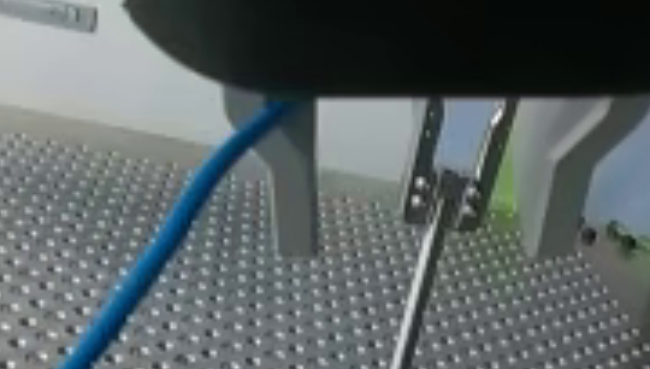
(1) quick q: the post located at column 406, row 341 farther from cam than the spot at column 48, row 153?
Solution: nope
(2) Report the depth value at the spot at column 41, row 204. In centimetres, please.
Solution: Close to 62.0 centimetres.
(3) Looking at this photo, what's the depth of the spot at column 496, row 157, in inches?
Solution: The camera is 15.4 inches from the spot at column 496, row 157.
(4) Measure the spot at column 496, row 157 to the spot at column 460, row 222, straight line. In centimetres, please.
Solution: I get 2.7 centimetres.
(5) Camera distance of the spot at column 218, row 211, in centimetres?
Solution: It's 67.0 centimetres away.
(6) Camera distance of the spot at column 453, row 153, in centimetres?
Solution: 100.9 centimetres or so.
